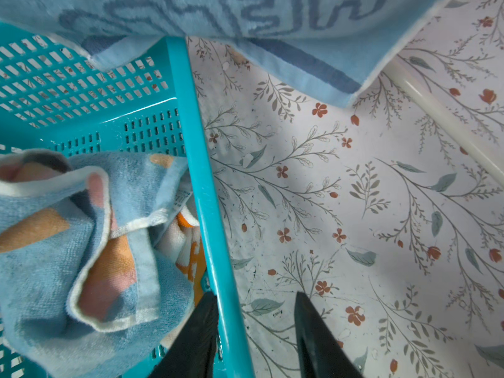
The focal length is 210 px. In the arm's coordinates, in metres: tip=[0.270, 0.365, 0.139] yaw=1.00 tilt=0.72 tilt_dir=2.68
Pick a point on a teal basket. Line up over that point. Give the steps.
Teal basket: pixel (203, 164)
Spot straight below the gripper: (266, 271)
Error right in the image ≈ -0.032 m
Error up in the image ≈ 0.067 m
Image right, in the arm's axes = (cos(yaw), sin(yaw)) = (cos(1.00), sin(1.00)) = (0.540, 0.841)
Image up, in the arm's axes = (-sin(yaw), cos(yaw)) = (-0.841, 0.540)
Move = error right × image right + error up × image up = -0.032 × (0.540, 0.841) + 0.067 × (-0.841, 0.540) = (-0.074, 0.009) m
Goal = tip + move = (0.270, 0.365) + (-0.074, 0.009) = (0.196, 0.374) m
Length of the move = √((-0.074)² + 0.009²) = 0.075 m
Already lined up (within 0.02 m)? 0.075 ≥ 0.02, so no
